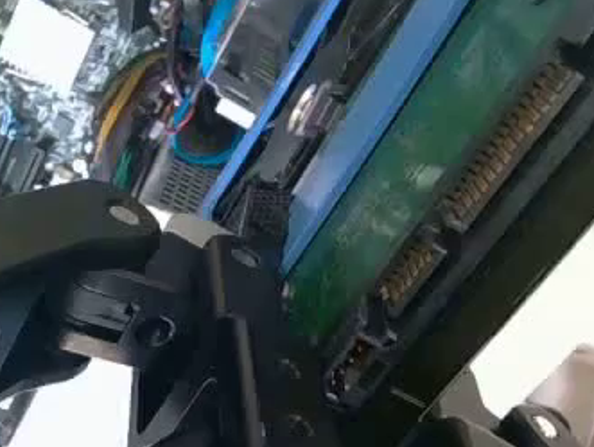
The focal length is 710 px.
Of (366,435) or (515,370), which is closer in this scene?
(366,435)

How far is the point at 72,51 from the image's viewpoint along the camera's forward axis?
0.422 metres

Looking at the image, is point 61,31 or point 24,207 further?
point 61,31

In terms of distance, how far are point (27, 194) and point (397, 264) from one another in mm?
55

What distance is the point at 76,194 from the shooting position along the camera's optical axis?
107mm

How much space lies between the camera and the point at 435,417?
10.8 cm

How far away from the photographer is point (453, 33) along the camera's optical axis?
11.9 centimetres

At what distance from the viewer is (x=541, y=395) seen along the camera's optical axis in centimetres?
75.6

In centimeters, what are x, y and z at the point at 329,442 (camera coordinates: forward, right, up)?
(8.1, 0.4, -2.5)

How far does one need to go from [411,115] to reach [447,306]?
0.035m

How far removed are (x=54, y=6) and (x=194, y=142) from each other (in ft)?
0.399

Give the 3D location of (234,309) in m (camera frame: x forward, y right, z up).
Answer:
(0.099, -0.009, -0.012)

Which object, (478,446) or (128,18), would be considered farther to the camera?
(128,18)

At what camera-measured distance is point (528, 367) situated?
0.577m

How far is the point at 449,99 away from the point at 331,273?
34 millimetres

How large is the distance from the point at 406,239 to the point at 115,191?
0.046m

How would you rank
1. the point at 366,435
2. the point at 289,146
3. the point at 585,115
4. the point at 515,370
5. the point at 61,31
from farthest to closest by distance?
the point at 515,370 > the point at 61,31 > the point at 289,146 > the point at 366,435 > the point at 585,115

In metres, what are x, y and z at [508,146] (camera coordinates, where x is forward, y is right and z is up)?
(0.096, 0.028, 0.010)

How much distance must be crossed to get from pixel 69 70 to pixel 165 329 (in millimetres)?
355

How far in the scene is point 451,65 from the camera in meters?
0.116

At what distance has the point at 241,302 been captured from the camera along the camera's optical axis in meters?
0.101

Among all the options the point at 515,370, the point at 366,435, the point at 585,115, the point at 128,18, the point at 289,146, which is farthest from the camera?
the point at 515,370

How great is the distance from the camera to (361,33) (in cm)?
15.6
